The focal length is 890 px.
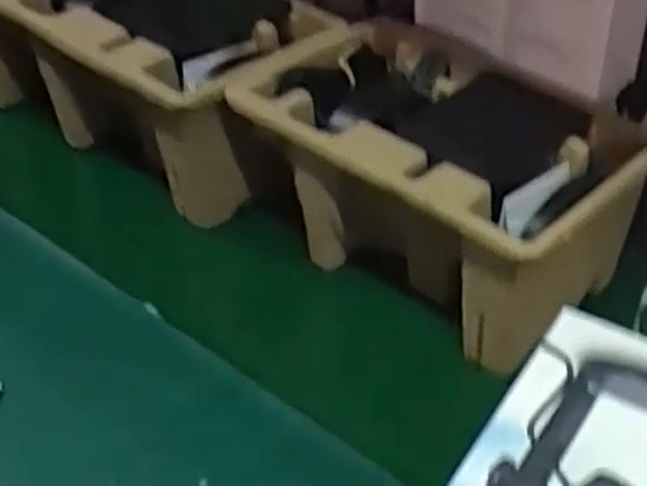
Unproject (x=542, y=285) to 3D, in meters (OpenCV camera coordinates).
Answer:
(0.116, 0.022, 0.460)

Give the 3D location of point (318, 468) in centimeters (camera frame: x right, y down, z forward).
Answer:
(-0.2, 11.0, 43.3)

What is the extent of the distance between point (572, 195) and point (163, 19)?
355 mm

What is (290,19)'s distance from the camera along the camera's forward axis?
661 mm

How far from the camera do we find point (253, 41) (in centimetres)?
62.9

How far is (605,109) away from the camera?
20.88 inches

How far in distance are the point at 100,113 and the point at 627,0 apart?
1.226 feet

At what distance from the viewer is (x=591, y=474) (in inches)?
11.74

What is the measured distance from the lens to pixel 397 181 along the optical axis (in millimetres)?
473

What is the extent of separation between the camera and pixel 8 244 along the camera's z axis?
0.60 meters

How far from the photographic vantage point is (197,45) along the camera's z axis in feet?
2.19

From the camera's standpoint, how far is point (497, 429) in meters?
0.32

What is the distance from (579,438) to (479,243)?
0.15m

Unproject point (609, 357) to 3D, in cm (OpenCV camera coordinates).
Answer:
(11.4, 4.5, 34.2)

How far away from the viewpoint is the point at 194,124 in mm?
554

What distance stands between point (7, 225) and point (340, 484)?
30.7cm
